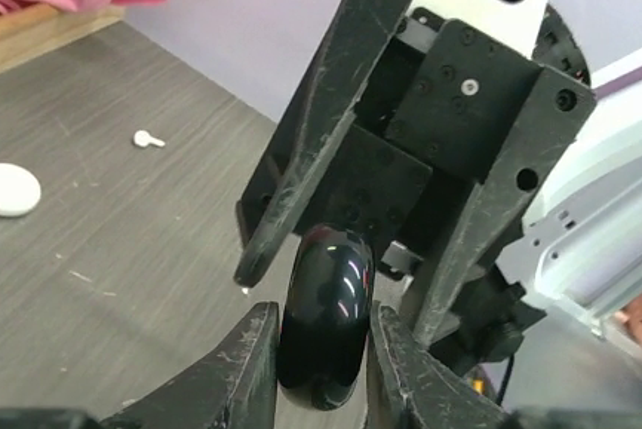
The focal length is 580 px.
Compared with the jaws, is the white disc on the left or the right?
left
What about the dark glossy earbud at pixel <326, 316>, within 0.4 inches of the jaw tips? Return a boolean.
False
